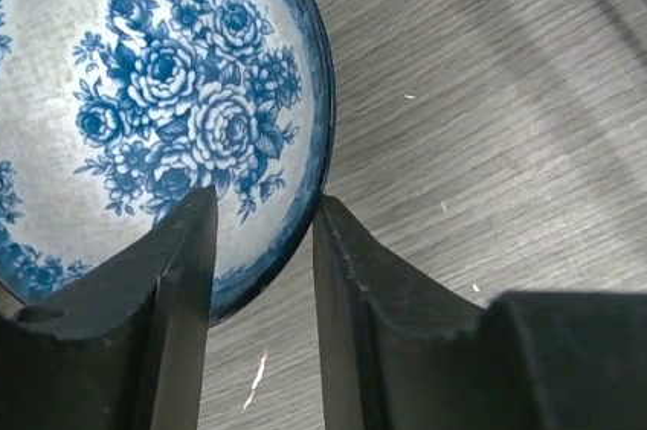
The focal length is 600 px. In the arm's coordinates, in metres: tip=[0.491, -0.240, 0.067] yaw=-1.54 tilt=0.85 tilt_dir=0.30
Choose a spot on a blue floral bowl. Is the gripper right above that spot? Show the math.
Blue floral bowl: at (133, 57)
Where the gripper would land: (268, 199)
Error right in the image ≈ -0.041 m
Error up in the image ≈ 0.036 m
Image right, in the arm's axes = (cos(yaw), sin(yaw)) = (cos(-1.54), sin(-1.54)) = (0.031, -1.000)
Image up, in the arm's axes = (-sin(yaw), cos(yaw)) = (1.000, 0.031)
Move = error right * image right + error up * image up = -0.041 * (0.031, -1.000) + 0.036 * (1.000, 0.031) = (0.035, 0.042) m
Target = tip + move = (0.491, -0.240) + (0.035, 0.042) = (0.526, -0.198) m
Length of the move = sqrt(0.035^2 + 0.042^2) = 0.055 m
Lined up (within 0.02 m)? 0.055 >= 0.02, so no
